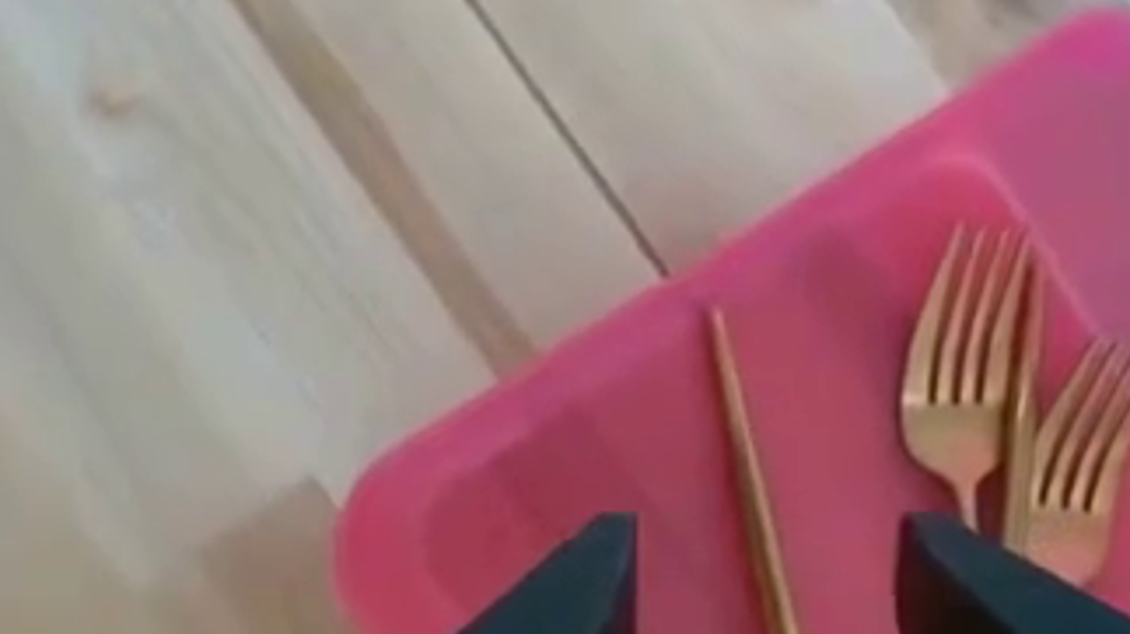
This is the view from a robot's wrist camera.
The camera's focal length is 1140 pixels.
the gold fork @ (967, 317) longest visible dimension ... 0.061 m.
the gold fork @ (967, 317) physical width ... 0.025 m.
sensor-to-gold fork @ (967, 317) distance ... 0.275 m.
